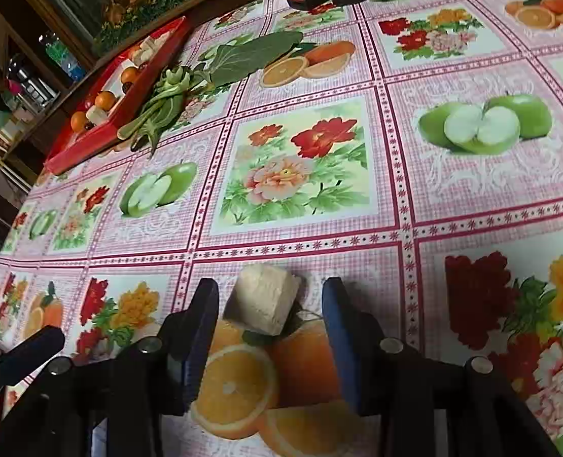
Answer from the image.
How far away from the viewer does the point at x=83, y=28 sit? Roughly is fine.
approximately 0.98 m
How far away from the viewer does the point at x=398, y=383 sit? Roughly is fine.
approximately 0.07 m
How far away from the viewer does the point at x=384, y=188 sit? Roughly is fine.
approximately 0.15 m
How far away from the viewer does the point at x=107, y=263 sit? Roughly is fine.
approximately 0.21 m
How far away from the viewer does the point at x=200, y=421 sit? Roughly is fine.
approximately 0.12 m
